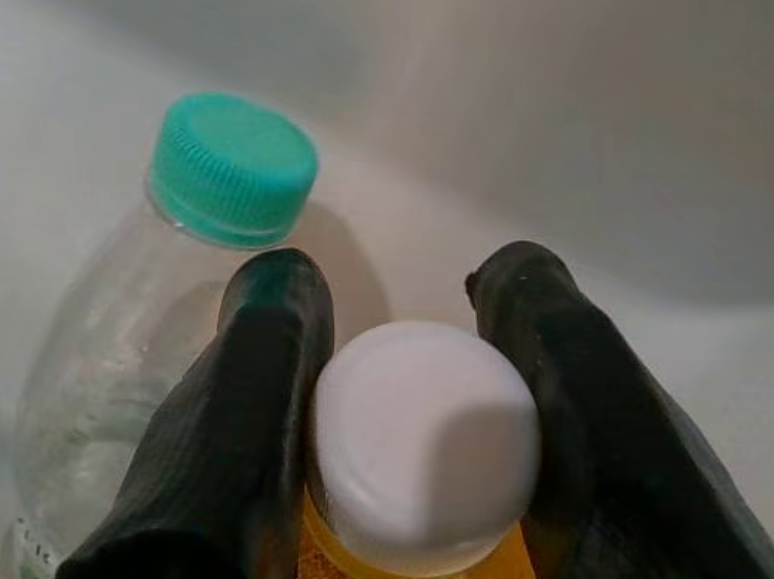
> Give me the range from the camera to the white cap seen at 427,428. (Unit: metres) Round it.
0.07 metres
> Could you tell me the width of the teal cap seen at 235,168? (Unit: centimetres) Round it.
3 centimetres
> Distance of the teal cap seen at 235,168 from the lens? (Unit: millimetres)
101 millimetres
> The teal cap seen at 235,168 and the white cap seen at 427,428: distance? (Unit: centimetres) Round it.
6 centimetres
